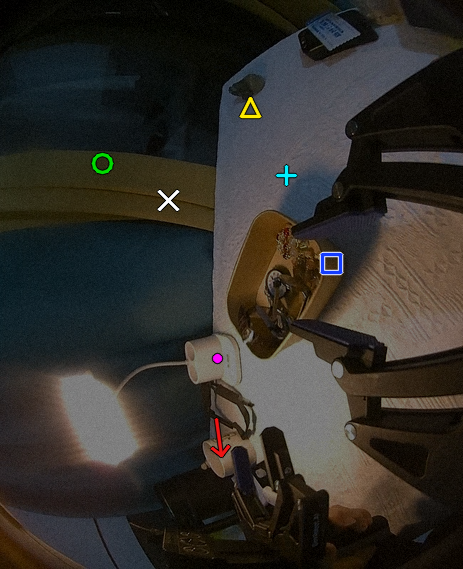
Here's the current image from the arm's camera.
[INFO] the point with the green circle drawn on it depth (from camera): 26 centimeters
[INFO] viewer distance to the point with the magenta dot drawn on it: 42 centimeters
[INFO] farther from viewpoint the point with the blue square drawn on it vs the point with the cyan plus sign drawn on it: The point with the cyan plus sign drawn on it
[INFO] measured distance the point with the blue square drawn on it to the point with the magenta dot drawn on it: 32 centimeters
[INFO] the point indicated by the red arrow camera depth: 33 centimeters
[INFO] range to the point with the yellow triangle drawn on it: 31 centimeters
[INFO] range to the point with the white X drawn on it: 36 centimeters
